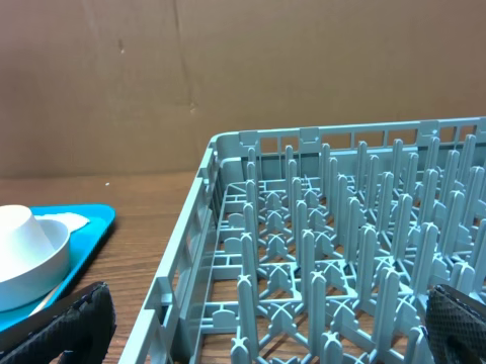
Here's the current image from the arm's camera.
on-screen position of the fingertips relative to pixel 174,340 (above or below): above
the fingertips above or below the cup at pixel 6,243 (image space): below
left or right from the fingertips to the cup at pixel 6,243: left
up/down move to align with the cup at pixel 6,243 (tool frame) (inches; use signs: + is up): -4.7
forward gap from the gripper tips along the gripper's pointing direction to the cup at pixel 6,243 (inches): 7.7
